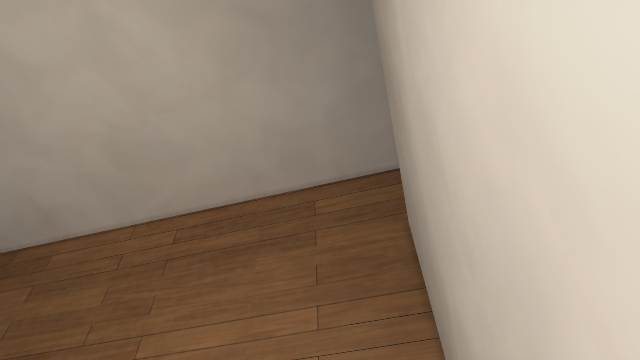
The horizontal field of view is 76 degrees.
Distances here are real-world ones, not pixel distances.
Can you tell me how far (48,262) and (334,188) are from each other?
6.333 feet

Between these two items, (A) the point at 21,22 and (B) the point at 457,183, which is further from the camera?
(A) the point at 21,22

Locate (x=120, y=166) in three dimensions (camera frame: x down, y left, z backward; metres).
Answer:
(-0.080, 1.186, -2.423)

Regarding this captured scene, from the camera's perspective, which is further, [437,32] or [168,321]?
[168,321]

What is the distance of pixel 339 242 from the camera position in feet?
7.086

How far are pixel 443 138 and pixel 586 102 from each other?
41.2 cm

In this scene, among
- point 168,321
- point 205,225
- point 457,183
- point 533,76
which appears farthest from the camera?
point 205,225

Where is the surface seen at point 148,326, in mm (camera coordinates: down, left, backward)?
(741, 867, -2061)

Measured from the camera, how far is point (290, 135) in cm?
231.5

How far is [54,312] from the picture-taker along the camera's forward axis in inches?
90.71

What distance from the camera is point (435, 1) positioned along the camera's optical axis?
0.470m

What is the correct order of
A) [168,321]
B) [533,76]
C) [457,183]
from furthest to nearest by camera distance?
1. [168,321]
2. [457,183]
3. [533,76]

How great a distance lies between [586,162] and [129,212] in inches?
111.21

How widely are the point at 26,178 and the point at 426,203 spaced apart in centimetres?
248.9

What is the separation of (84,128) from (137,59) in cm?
56.2

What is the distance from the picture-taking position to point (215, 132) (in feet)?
7.510

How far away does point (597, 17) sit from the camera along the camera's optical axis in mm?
176

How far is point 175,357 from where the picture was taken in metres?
1.886

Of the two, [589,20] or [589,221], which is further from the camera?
[589,221]

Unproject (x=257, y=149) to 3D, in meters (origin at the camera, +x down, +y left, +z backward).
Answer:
(-0.177, 0.363, -2.371)

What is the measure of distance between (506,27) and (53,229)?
3.158 metres

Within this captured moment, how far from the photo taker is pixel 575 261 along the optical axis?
9.82 inches

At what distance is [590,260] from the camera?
230mm
